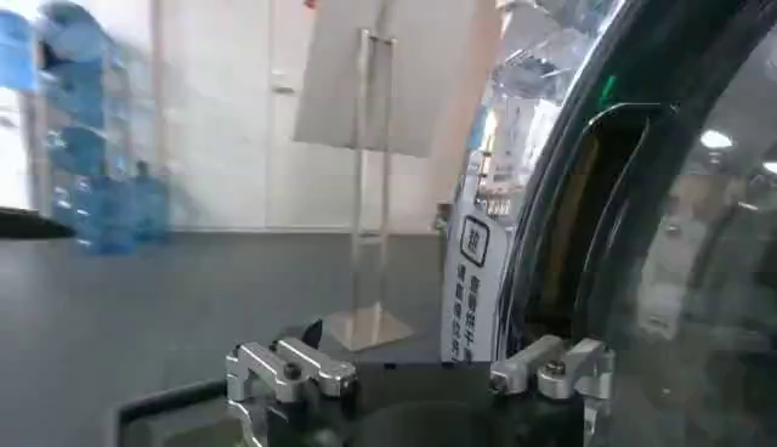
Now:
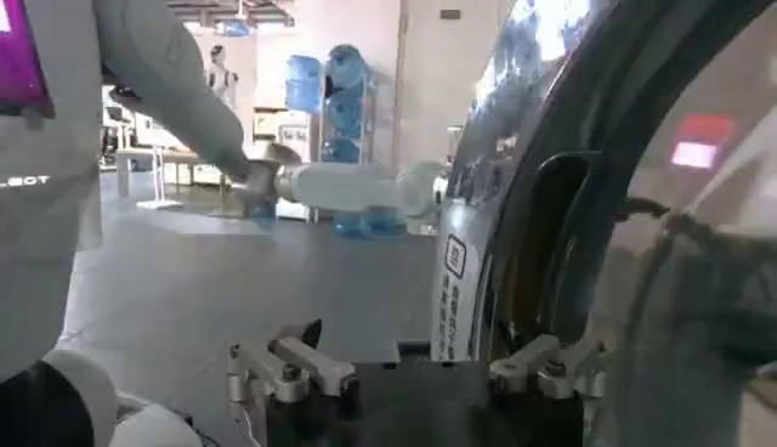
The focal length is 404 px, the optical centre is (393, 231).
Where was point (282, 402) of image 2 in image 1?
on the gripper
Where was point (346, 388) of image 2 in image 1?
on the gripper
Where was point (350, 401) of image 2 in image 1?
on the gripper
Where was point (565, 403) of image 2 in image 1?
on the gripper
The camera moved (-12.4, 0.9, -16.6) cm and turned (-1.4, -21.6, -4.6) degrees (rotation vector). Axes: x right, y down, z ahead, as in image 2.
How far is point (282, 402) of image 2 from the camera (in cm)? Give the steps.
Match in image 1: it moves with the camera, so can't triangulate
Depth by eye ≈ 12.9 cm
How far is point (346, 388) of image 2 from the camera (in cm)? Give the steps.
Match in image 1: it moves with the camera, so can't triangulate
Depth by eye ≈ 13.1 cm
